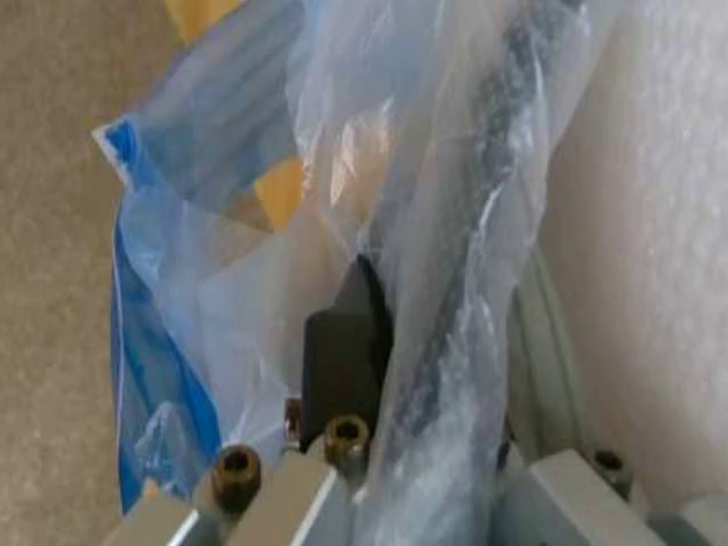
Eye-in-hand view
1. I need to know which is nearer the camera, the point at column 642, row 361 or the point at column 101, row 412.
point at column 642, row 361
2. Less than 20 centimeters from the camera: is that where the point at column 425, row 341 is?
Yes.
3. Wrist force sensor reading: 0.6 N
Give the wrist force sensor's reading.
0.6 N
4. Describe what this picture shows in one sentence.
A close-up shows crumpled clear and blue plastic packaging beside a bubbly white sheet on a brown surface, with grey metal parts and bolts along the bottom edge.
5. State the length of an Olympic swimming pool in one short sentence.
An Olympic swimming pool is 50 metres long.
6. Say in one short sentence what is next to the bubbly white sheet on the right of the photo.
Crumpled clear plastic is next to the bubbly white sheet.
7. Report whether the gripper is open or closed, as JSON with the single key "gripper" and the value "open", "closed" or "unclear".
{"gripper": "unclear"}
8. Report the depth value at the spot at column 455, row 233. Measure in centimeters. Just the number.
10.1
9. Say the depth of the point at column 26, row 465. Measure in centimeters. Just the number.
39.7
